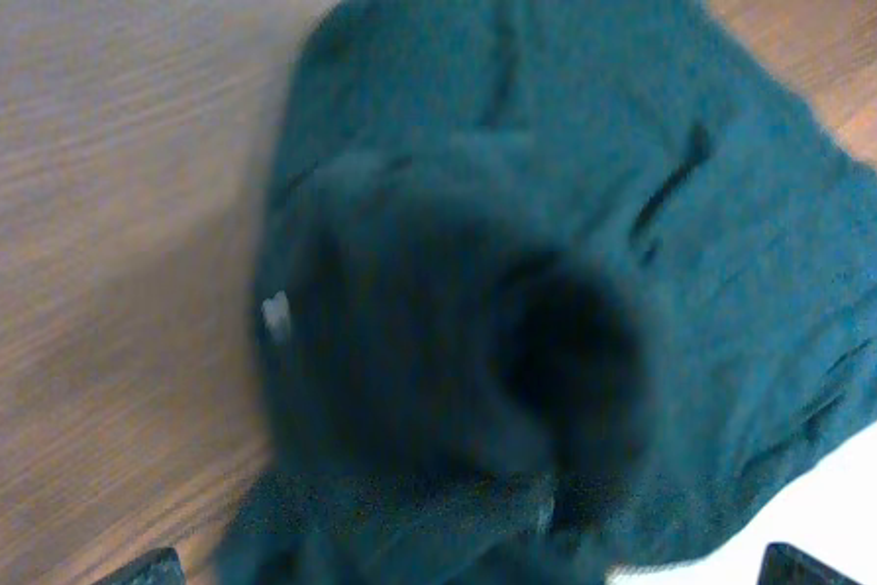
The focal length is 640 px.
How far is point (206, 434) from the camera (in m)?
0.215
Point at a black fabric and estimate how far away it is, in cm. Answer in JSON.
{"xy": [511, 356], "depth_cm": 14.4}
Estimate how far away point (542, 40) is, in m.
0.363
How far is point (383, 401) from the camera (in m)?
0.181
